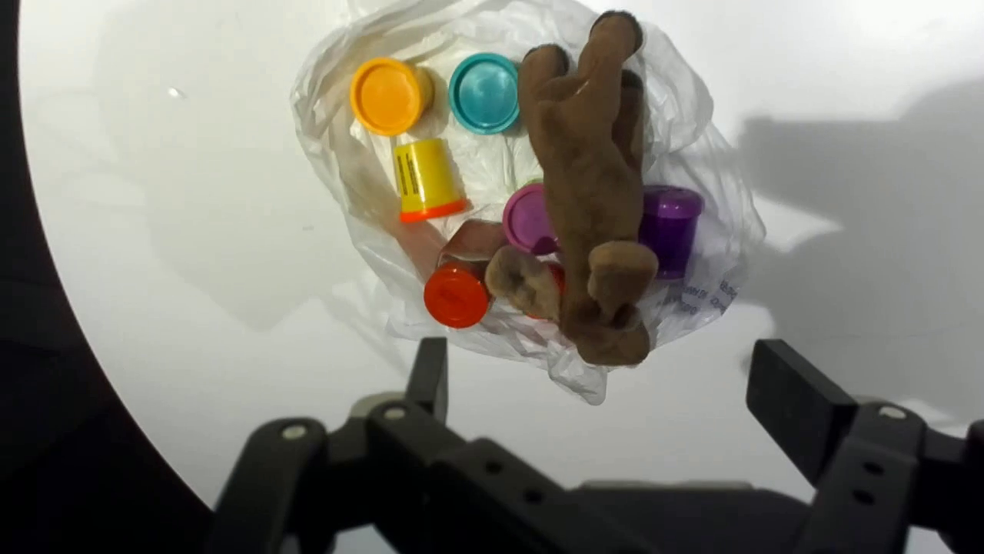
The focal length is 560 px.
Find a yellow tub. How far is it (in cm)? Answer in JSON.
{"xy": [427, 178], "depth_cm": 41.4}
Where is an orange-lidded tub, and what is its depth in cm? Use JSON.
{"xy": [384, 97], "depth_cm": 38.7}
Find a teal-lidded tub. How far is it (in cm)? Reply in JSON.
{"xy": [484, 93], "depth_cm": 37.3}
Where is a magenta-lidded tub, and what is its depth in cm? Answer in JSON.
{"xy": [527, 218], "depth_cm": 39.8}
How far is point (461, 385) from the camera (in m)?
0.538
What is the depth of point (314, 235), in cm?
50.1
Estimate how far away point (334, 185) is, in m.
0.402
